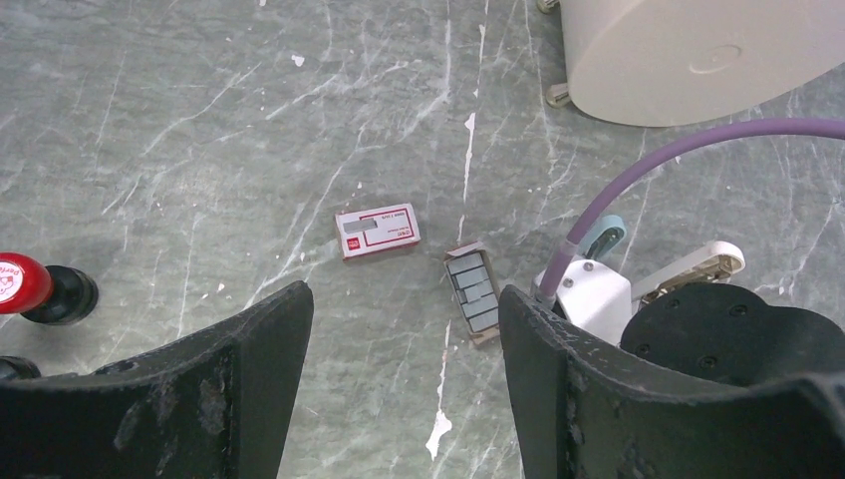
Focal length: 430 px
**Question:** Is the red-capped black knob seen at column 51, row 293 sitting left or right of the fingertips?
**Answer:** Left.

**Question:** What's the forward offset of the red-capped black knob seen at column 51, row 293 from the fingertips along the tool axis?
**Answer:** Approximately 6.4 centimetres.

